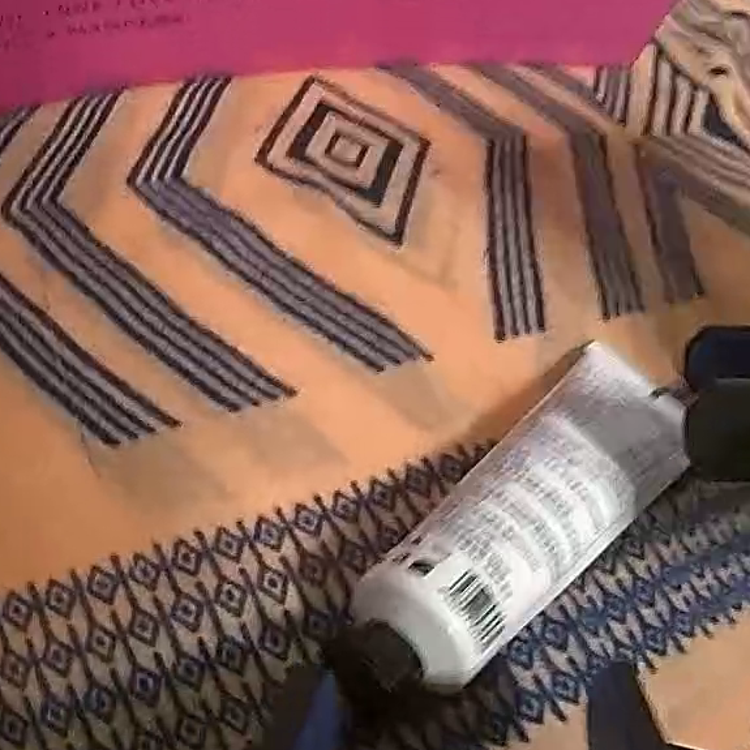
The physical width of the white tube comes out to 0.026 m.
